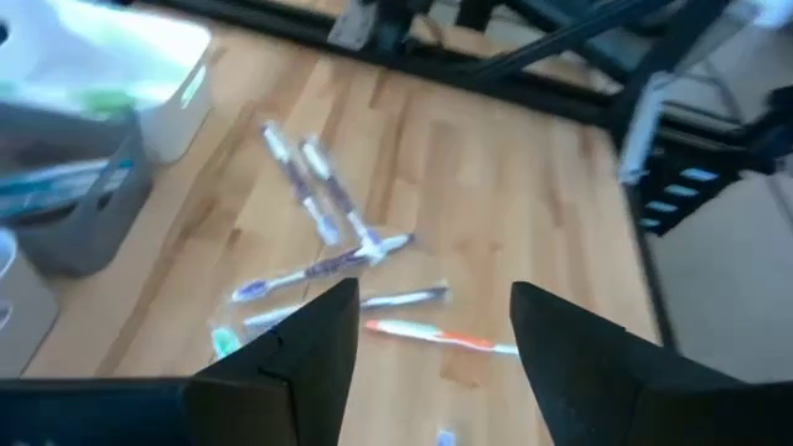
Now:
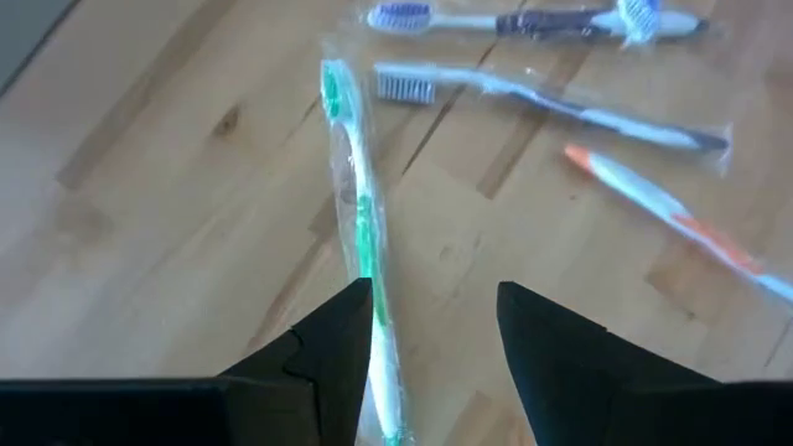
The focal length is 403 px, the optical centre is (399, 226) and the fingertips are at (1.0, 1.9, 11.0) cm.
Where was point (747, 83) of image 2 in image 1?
[446, 254]
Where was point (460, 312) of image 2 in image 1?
out of view
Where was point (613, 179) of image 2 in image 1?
[396, 329]
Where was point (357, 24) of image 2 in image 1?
[227, 304]
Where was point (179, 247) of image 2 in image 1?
out of view
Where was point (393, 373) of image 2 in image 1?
out of view
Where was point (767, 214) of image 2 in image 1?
[486, 313]
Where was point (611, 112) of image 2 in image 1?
[383, 295]
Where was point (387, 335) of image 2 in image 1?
out of view
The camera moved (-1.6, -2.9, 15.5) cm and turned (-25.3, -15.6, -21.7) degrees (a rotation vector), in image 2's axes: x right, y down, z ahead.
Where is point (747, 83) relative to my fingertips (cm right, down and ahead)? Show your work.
In image 1: (446, 254)
Lens distortion: small
Corrected for the turn = (446, 254) rotated by (25.3, 15.6, 21.7) degrees = (590, 109)
Disparity in x = 590 − 747 = -157 px
Pixels from centre = 590 − 399 = 191 px
Depth = (focal length × move right − pixels from centre × move ahead) ÷ disparity = (403 × (-1.6) − 191 × 15.5) ÷ (-157) = (-644.8 − 2960.5) ÷ (-157) = -3605.3 ÷ (-157) = 23.0 cm
Right of the camera ≈ 20.2 cm
Down from the camera ≈ -8.3 cm
From the fingertips = (right, down, depth) − fingertips = (20.2, -8.3, 23.0) − (1.0, 1.9, 11.0) = (19.2, -10.2, 12.0) cm
Between the fingers? no
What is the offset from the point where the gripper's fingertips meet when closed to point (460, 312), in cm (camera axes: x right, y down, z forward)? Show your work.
In image 1: out of view, so can't triangulate
Estimated depth ≈ 19.3 cm
Right of the camera = (x − centre x) × depth ÷ focal length = (460 − 399) × 19.3 ÷ 403 = 2.9 cm
Down from the camera = (y − centre y) × depth ÷ focal length = (312 − 226) × 19.3 ÷ 403 = 4.1 cm
From the fingertips = (right, down, depth) − fingertips = (2.9, 4.1, 19.3) − (1.0, 1.9, 11.0) = (1.9, 2.2, 8.3) cm
Between the fingers? no
